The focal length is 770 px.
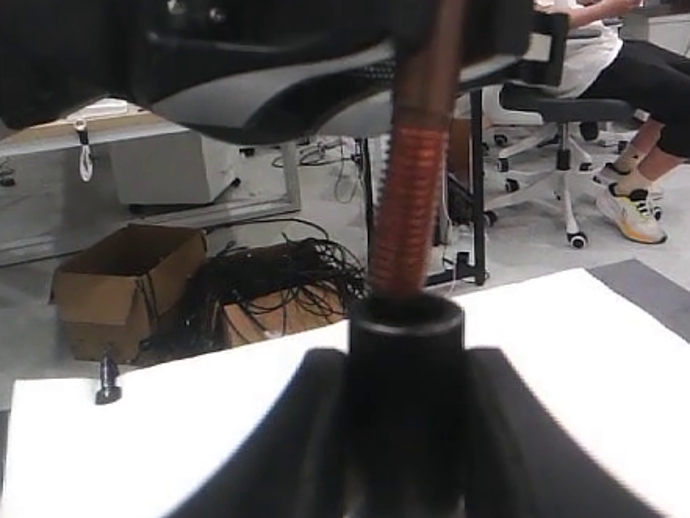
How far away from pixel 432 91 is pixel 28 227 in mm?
3444

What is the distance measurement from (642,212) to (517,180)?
1.897ft

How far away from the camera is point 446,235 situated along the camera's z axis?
2.758 meters

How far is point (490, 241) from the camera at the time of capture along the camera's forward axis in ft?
9.187

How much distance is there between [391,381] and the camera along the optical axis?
0.352 feet

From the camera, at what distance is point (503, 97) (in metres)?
2.637

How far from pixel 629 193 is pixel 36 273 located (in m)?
2.219

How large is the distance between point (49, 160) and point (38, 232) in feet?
1.638

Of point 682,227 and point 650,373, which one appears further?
point 682,227

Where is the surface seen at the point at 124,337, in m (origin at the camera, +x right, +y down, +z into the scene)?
(-0.614, 0.215, 2.234)

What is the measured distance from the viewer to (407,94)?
0.365 feet

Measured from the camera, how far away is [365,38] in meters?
0.115

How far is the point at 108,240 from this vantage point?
2.462 metres

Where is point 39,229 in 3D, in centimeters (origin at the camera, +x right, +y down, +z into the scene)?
(-124.6, -12.9, 326.5)

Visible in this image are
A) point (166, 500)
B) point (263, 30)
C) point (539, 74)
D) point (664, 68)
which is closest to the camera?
point (263, 30)

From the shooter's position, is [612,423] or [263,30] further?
[612,423]

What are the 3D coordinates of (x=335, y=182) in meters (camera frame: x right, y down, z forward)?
(-0.043, -0.350, 3.479)

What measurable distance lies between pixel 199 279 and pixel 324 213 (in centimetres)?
93.0

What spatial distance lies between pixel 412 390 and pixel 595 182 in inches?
118.65

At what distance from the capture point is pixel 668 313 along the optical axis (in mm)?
782

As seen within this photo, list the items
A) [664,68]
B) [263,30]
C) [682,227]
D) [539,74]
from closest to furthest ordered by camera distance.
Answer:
[263,30] → [539,74] → [664,68] → [682,227]

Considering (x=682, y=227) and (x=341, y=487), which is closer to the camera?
(x=341, y=487)

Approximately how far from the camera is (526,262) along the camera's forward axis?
2624mm
